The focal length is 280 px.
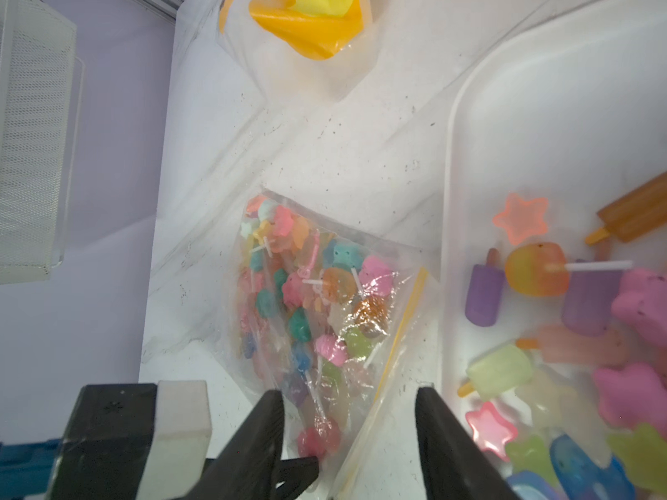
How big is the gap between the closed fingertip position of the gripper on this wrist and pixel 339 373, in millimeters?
100

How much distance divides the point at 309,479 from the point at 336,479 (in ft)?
0.065

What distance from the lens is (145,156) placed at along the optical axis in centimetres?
54.7

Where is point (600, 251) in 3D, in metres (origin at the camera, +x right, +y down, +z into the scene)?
(0.104, 0.001, 0.105)

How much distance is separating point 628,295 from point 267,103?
30.3cm

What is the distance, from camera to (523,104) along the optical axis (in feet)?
0.416

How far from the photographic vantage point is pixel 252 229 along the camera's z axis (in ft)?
0.846

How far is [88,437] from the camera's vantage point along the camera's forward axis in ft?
0.316

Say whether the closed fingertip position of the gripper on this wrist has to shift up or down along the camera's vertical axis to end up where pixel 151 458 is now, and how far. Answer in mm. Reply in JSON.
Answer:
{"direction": "down", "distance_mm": 20}

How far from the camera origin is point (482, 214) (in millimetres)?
137

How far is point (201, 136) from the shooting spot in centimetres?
40.8

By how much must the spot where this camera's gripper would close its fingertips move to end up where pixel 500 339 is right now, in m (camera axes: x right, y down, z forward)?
(0.073, -0.010, 0.033)

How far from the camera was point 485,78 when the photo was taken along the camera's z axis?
13.4 cm

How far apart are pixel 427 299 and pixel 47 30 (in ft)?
1.740

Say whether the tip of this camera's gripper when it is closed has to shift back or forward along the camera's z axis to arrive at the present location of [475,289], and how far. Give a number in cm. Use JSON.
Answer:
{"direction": "forward", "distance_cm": 3.9}

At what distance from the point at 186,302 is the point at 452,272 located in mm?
379

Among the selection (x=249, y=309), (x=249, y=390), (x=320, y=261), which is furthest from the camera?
(x=249, y=390)

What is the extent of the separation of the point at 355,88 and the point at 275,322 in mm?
180

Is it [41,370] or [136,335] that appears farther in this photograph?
[136,335]

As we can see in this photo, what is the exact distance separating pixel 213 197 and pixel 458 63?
1.017 ft

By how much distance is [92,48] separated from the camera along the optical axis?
0.480 metres

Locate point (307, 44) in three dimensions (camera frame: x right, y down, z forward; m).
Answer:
(-0.017, -0.132, 0.192)

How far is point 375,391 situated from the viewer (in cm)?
17.9

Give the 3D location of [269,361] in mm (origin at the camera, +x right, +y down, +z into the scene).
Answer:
(-53, 86, 239)

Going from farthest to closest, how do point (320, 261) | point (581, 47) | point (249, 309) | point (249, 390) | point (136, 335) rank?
point (136, 335)
point (249, 390)
point (249, 309)
point (320, 261)
point (581, 47)

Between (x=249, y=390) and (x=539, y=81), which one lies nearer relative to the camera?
(x=539, y=81)

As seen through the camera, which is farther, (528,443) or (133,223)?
(133,223)
